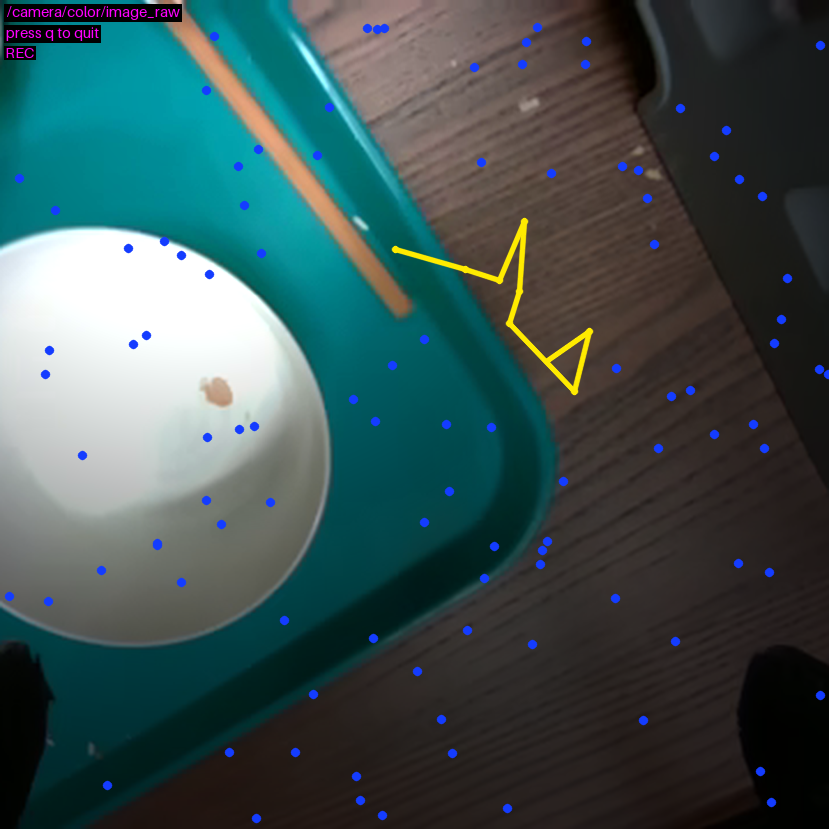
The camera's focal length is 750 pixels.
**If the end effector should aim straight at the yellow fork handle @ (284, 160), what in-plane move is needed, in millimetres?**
34 to the left and 47 up

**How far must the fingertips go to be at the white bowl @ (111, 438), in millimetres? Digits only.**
181

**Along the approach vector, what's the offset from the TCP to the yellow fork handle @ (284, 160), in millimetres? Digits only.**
164

